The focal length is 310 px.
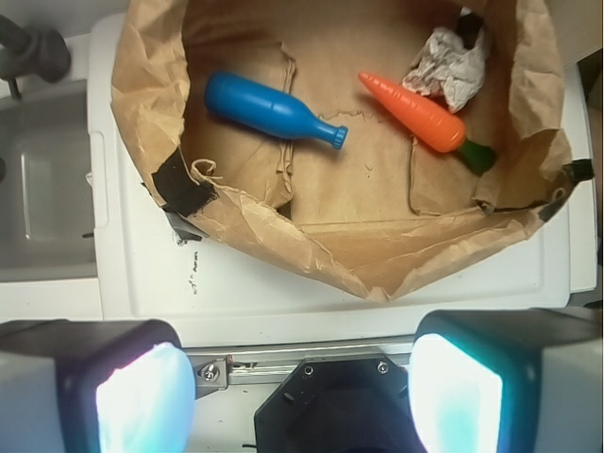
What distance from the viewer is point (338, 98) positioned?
26.5 centimetres

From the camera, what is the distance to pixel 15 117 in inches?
12.09

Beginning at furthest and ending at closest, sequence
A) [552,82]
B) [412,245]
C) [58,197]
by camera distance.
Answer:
[58,197] → [412,245] → [552,82]

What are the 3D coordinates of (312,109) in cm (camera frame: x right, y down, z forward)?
(2.2, -10.4, 26.6)

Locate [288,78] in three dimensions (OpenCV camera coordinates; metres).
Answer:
(0.001, -0.128, 0.259)

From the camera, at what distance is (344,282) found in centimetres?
13.4

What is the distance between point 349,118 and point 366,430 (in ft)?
0.840

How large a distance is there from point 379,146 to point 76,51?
11.96 inches

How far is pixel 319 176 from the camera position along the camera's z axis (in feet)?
0.870

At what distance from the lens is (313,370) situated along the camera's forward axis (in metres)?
0.254

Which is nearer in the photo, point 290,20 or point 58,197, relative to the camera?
point 290,20

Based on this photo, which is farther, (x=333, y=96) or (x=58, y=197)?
(x=58, y=197)

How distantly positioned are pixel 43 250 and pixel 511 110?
1.498 ft

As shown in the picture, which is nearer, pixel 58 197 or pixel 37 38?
pixel 37 38

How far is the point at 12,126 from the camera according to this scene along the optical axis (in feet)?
1.042

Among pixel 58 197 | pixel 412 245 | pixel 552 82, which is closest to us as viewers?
pixel 552 82

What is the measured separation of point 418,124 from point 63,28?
33.8 centimetres

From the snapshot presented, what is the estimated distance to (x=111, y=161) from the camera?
27.2 cm

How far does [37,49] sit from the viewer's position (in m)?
0.247

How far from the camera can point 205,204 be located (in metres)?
0.148

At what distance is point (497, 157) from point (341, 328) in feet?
0.635

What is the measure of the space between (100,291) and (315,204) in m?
0.210

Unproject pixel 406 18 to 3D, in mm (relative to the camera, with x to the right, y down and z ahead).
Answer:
(103, -183, 255)
